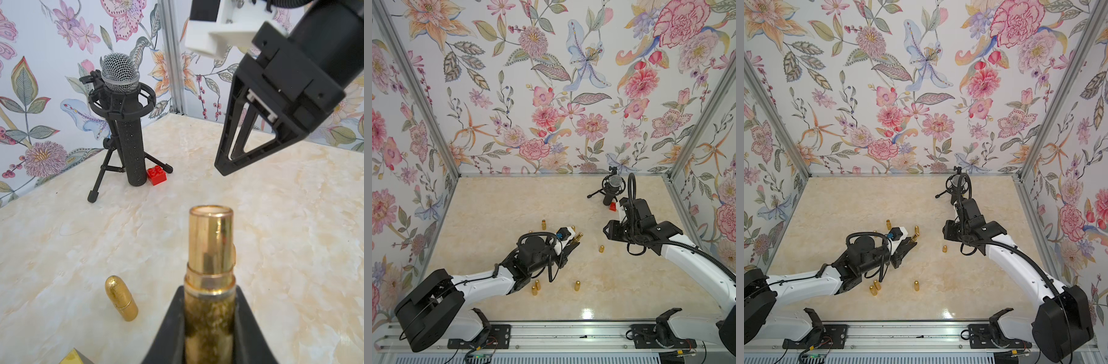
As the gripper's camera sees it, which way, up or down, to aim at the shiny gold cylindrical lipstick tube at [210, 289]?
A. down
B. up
B
